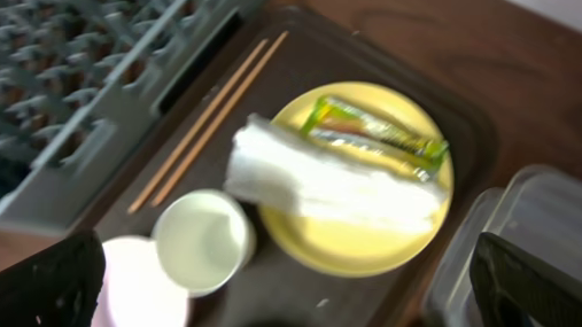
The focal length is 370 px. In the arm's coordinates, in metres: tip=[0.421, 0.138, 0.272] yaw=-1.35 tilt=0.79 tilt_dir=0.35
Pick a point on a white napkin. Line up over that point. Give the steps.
White napkin: at (292, 176)
Where the gripper would land: (321, 265)
Offset right in the picture ~ -0.025 m
Offset up in the picture ~ 0.081 m
Picture right, in the arm's axes = (cos(yaw), sin(yaw)) = (cos(-1.35), sin(-1.35)) = (0.219, -0.976)
Picture up, in the arm's axes = (-sin(yaw), cos(yaw)) = (0.976, 0.219)
Move = offset right * picture right + offset up * picture up = -0.025 * (0.219, -0.976) + 0.081 * (0.976, 0.219) = (0.074, 0.042) m
Target = tip + move = (0.421, 0.138) + (0.074, 0.042) = (0.495, 0.180) m
Length of the move = sqrt(0.074**2 + 0.042**2) = 0.085 m
Lined up before moving (within 0.02 m)? 0.085 >= 0.02, so no
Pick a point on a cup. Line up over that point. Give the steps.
Cup: at (202, 231)
Where the gripper would land: (321, 265)
Offset right in the picture ~ -0.102 m
Offset up in the picture ~ 0.028 m
Picture right, in the arm's axes = (cos(yaw), sin(yaw)) = (cos(-1.35), sin(-1.35)) = (0.219, -0.976)
Picture up, in the arm's axes = (-sin(yaw), cos(yaw)) = (0.976, 0.219)
Move = offset right * picture right + offset up * picture up = -0.102 * (0.219, -0.976) + 0.028 * (0.976, 0.219) = (0.005, 0.106) m
Target = tip + move = (0.421, 0.138) + (0.005, 0.106) = (0.426, 0.244) m
Length of the move = sqrt(0.005**2 + 0.106**2) = 0.106 m
Lined up before moving (within 0.02 m)? 0.106 >= 0.02, so no
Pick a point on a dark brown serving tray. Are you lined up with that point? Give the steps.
Dark brown serving tray: at (277, 290)
Where the gripper would land: (321, 265)
Offset right in the picture ~ -0.042 m
Offset up in the picture ~ -0.022 m
Picture right, in the arm's axes = (cos(yaw), sin(yaw)) = (cos(-1.35), sin(-1.35)) = (0.219, -0.976)
Picture up, in the arm's axes = (-sin(yaw), cos(yaw)) = (0.976, 0.219)
Move = offset right * picture right + offset up * picture up = -0.042 * (0.219, -0.976) + (-0.022) * (0.976, 0.219) = (-0.031, 0.036) m
Target = tip + move = (0.421, 0.138) + (-0.031, 0.036) = (0.390, 0.174) m
Length of the move = sqrt((-0.031)**2 + 0.036**2) = 0.048 m
Lined up (within 0.02 m)? 0.048 >= 0.02, so no
